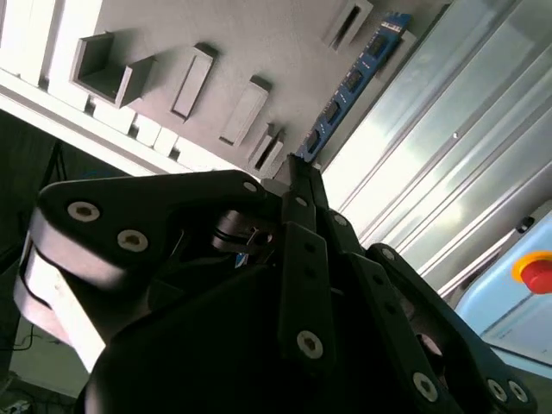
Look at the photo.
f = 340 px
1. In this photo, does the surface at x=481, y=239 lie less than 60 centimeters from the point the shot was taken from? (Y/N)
Y
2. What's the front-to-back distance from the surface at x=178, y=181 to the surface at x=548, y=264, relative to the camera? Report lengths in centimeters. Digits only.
18.1
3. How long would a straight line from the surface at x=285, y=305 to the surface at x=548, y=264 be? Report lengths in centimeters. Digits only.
30.9
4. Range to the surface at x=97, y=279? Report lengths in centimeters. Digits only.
7.1
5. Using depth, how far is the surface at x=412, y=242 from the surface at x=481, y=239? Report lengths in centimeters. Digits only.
6.6
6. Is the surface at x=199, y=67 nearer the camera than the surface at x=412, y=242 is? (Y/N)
Y
